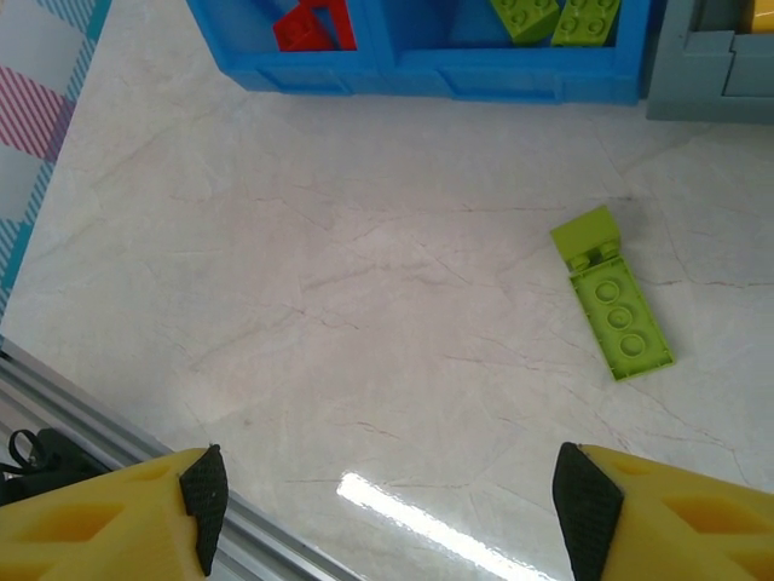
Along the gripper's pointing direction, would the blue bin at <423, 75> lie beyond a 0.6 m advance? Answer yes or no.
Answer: no
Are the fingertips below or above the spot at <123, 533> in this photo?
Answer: The fingertips appear above the spot at <123, 533> in the photo.
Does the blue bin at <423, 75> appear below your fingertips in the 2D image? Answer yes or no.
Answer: No.
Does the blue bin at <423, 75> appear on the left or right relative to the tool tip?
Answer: Hmm, right.
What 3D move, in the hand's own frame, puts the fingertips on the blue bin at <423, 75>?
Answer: The gripper should go 0.024 m to the right, 0.063 m up and 0.257 m forward.
